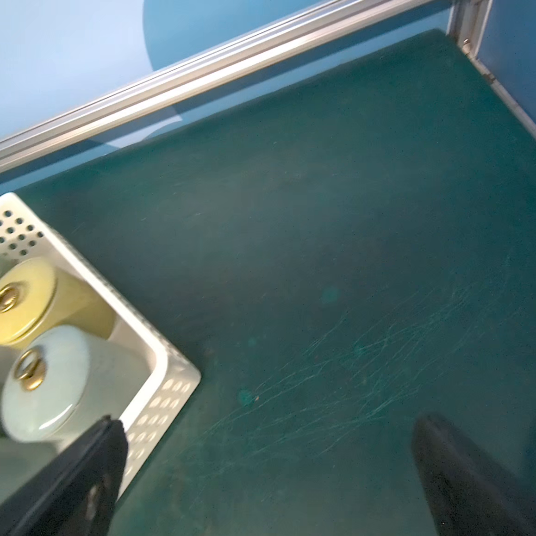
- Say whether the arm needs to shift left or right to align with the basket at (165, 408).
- Left.
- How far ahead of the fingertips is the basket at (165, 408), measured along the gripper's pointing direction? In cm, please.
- About 12.1 cm.
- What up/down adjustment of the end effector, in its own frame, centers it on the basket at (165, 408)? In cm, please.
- 12.8 cm down.
